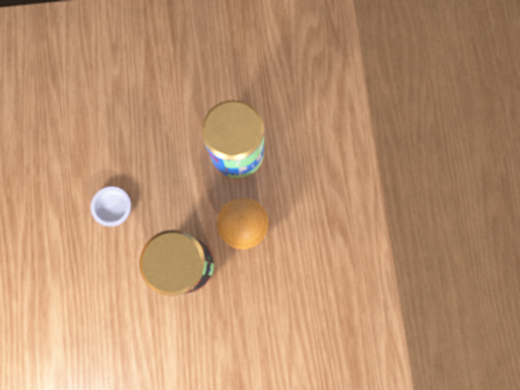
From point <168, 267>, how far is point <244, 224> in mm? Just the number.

108

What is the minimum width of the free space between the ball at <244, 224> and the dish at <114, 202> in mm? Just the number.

121

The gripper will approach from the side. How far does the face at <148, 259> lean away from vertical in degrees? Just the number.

89

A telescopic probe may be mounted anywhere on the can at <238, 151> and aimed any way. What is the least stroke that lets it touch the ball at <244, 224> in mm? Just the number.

34

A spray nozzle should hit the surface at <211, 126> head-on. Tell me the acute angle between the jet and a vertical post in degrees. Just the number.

0

